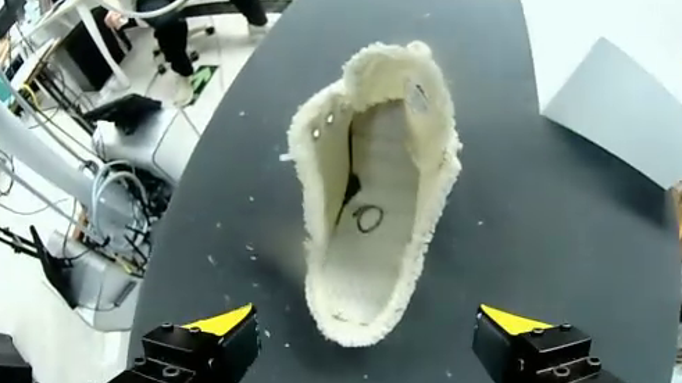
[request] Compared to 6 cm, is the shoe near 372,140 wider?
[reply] yep
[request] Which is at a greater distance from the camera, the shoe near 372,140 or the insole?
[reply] shoe
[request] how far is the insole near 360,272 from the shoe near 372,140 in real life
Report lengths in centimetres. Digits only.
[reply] 11.7
